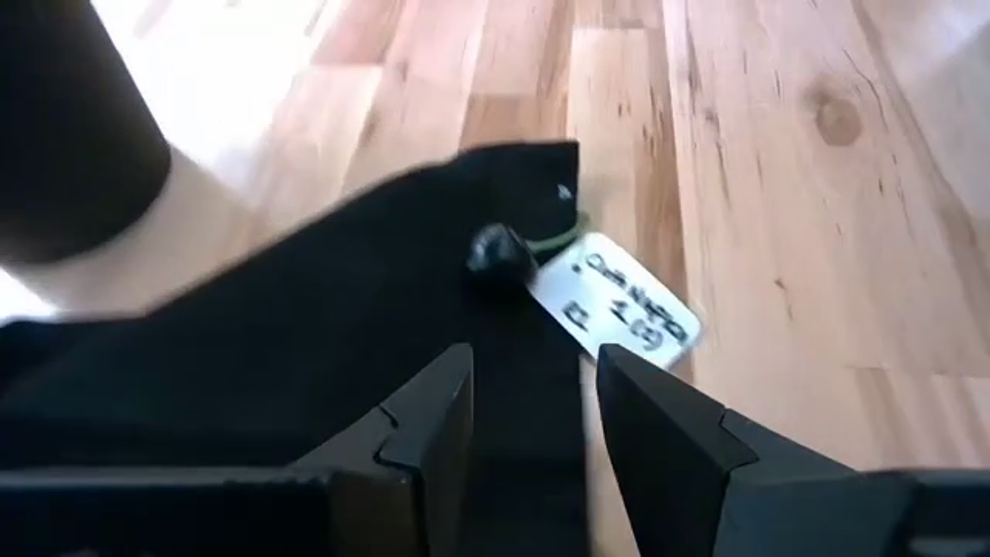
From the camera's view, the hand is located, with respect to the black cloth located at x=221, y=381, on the right.
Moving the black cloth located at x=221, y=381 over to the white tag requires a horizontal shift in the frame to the right.
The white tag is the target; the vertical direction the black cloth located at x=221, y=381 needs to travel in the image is up.
